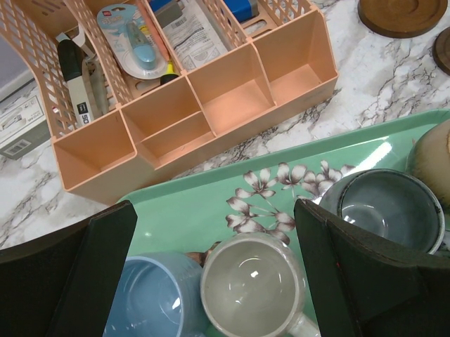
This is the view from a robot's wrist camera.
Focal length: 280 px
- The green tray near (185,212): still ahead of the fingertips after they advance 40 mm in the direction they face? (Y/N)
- Y
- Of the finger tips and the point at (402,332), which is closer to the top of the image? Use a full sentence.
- The finger tips are closer to the top edge than the point at (402,332).
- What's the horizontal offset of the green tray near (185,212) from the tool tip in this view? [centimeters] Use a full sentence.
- Laterally, the green tray near (185,212) lies away from the gripper tips by 4.3 cm to the left.
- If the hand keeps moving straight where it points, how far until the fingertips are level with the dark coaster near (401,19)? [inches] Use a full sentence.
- The along-axis distance from the fingertips to the dark coaster near (401,19) works out to 12.4 in.
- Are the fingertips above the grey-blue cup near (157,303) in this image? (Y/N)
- Y.
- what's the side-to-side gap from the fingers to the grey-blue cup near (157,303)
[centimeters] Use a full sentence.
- The left/right displacement of the grey-blue cup near (157,303) relative to the tool tip is 7.1 cm to the left.
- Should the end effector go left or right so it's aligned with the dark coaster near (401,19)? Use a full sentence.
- Compared with the jaws, the dark coaster near (401,19) is off to the right.
